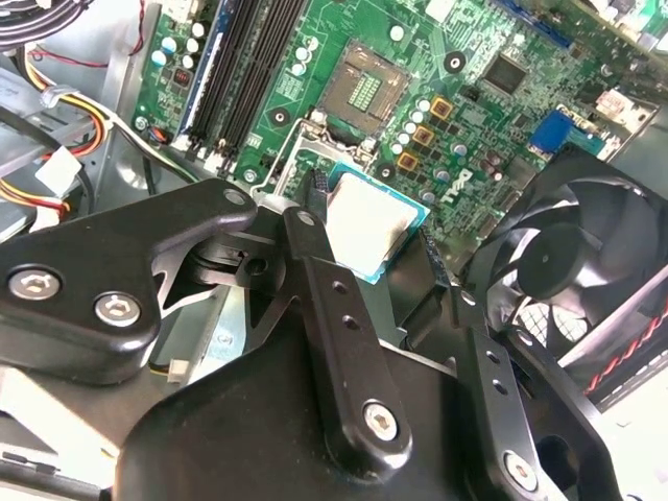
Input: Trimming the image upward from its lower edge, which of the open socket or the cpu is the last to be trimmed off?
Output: the open socket
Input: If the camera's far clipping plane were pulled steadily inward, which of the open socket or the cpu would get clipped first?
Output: the open socket
